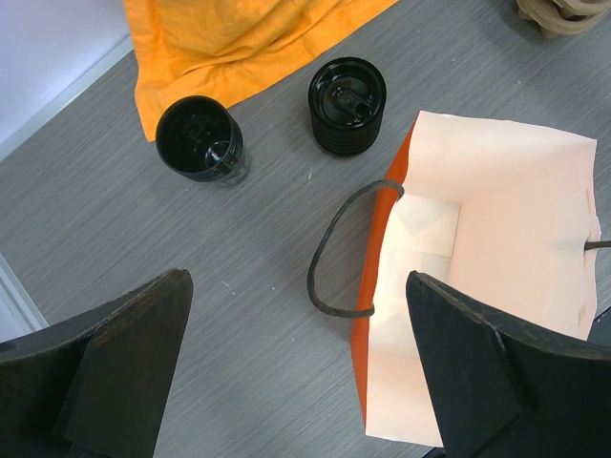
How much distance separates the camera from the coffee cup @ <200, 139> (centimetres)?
It's roughly 47.9 centimetres from the lens.
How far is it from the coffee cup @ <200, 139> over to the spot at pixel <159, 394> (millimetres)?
Around 408 millimetres, point to point.
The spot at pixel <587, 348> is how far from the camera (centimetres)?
Estimated at 7.3 centimetres.
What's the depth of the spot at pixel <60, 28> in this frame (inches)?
Around 20.0 inches.
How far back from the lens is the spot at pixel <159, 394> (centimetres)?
I'd estimate 11.7 centimetres.
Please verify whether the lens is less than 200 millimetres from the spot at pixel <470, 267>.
Nope.
